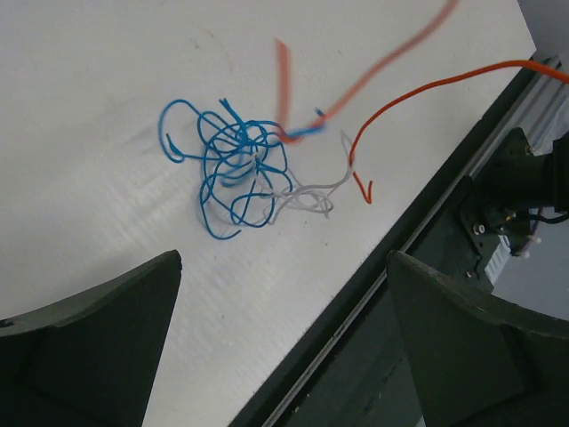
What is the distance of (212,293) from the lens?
0.829ft

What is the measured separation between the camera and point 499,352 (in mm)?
71

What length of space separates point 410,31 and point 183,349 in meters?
0.393

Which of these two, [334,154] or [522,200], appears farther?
[522,200]

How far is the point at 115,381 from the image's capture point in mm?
93

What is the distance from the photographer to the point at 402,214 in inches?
14.20

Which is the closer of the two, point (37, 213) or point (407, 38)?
point (37, 213)

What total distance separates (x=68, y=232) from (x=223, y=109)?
13.6cm

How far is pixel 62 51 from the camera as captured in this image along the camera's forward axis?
213 millimetres

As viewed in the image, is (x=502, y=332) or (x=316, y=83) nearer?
(x=502, y=332)

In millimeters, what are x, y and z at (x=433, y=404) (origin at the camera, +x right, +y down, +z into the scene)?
(44, 55, 103)

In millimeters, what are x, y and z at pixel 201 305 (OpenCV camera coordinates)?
(-61, 61, 248)

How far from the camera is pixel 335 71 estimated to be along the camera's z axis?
1.069ft

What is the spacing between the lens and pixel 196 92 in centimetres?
25.5

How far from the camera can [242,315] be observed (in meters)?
0.263

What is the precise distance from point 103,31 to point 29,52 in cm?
4.5

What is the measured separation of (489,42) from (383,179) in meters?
0.296

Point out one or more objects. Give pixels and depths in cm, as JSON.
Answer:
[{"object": "knot", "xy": [233, 169], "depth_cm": 26.7}]
